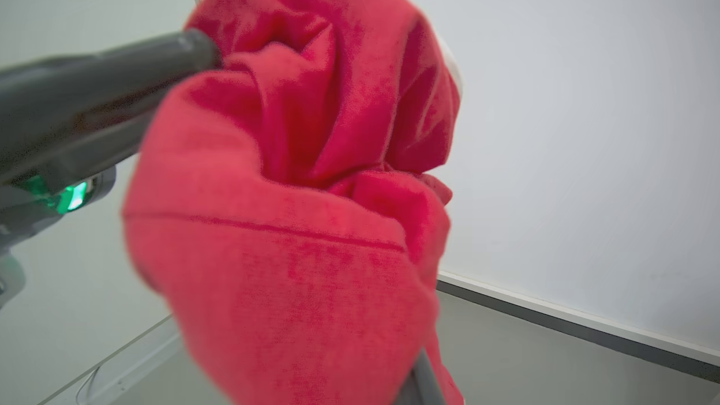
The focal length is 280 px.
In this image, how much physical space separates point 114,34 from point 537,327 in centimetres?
104.5

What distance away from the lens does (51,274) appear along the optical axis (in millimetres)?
491

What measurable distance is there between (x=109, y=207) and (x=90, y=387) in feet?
1.28

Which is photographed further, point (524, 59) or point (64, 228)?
point (64, 228)

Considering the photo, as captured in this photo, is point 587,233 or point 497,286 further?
point 497,286

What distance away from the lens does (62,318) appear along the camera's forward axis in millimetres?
513

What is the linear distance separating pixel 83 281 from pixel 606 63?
97.8cm

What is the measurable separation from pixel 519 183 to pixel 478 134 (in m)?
0.12

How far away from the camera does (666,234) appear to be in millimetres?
406

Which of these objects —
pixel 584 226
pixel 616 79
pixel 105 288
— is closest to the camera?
pixel 616 79

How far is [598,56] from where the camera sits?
1.211 ft

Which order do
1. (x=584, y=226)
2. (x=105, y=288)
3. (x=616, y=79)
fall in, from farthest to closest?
(x=105, y=288)
(x=584, y=226)
(x=616, y=79)

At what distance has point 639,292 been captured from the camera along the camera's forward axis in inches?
18.25

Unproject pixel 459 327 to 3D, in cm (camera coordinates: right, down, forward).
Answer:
(21.7, 27.6, 60.6)

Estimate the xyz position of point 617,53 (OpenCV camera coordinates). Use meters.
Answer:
(0.347, -0.201, 0.356)

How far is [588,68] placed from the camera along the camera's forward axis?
381 mm

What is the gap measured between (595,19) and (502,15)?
0.12 meters

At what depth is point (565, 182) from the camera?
0.46 m

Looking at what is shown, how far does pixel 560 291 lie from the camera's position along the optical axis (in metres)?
0.55

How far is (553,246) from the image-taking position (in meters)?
0.52

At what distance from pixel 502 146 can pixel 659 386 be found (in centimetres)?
49.3

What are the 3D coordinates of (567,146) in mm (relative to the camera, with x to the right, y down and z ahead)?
(332, -90, 438)

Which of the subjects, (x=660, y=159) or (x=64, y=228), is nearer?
(x=660, y=159)
